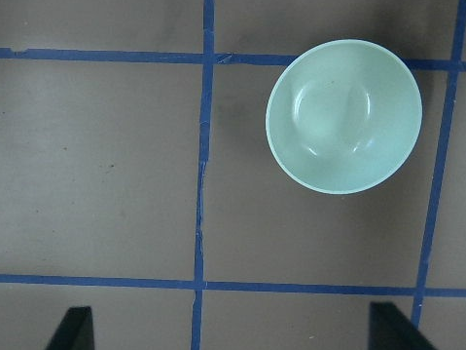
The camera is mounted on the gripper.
Before I pick it up, is the green bowl wider than 0.2 metres?
A. No B. Yes
A. No
distance from camera to the green bowl?
A. 0.775 metres B. 0.438 metres
B. 0.438 metres
